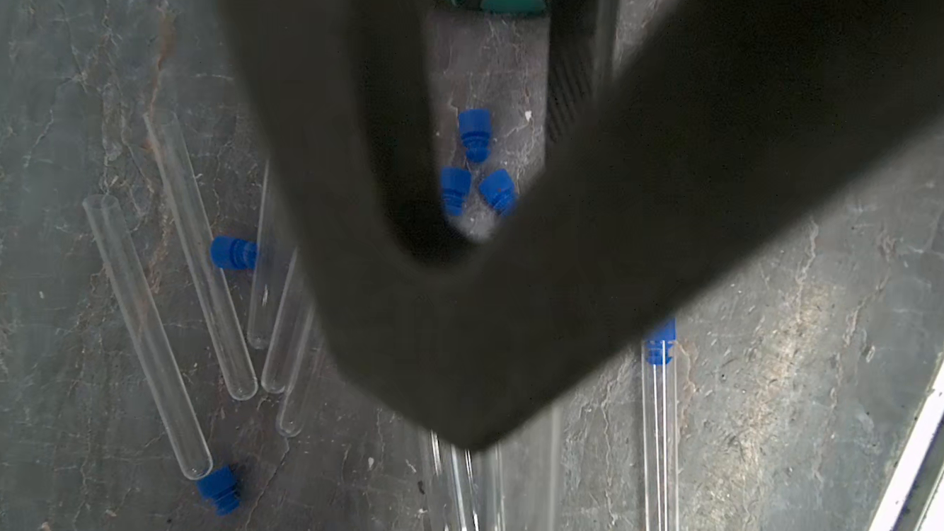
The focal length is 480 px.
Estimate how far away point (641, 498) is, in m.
0.223
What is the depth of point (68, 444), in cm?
25.8
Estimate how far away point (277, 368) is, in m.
0.245
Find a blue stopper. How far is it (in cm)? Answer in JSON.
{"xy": [475, 120], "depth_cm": 23.3}
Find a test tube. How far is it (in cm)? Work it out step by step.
Pixel: (164, 129)
Endpoints: (159, 119), (244, 399)
Apparent size = sqrt((244 - 159)^2 + (399 - 119)^2) = 293 px
Real size: about 15.2 cm
Distance from the camera = focal length * real size / apparent size = 480 * 15.2 / 293 = 24.9 cm
